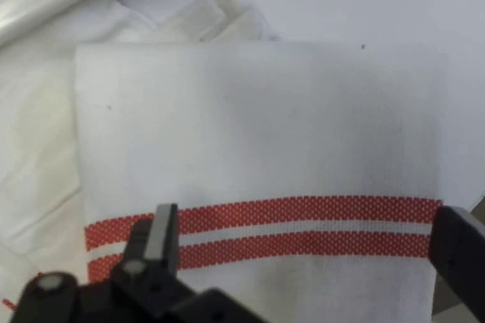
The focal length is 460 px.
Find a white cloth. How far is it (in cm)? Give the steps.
Position in the image: (269, 133)
Edge pixels: (80, 179), (436, 190)
Size in pixels = √((436 - 80)² + (190 - 179)²) = 356 px
True size ≈ 15.4 cm
Distance = focal length × true size / size in pixels = 460 × 15.4 / 356 = 19.9 cm
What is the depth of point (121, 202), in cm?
18.6
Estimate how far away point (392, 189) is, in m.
0.203
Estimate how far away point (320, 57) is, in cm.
19.1
